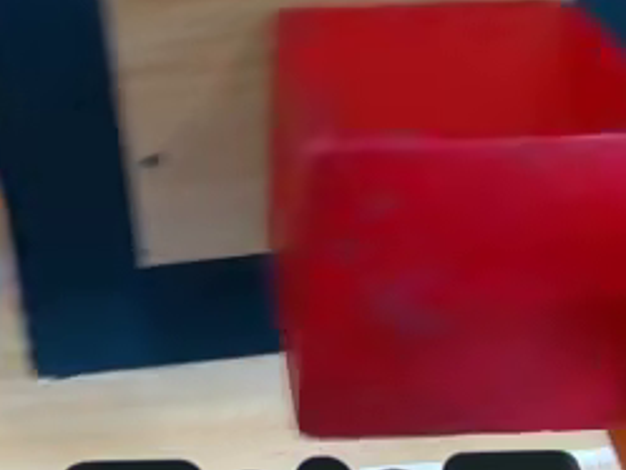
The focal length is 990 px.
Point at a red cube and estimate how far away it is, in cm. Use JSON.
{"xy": [481, 162], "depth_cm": 9.7}
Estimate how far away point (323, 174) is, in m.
0.10
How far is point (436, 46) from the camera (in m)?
0.12
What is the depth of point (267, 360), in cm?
16.3
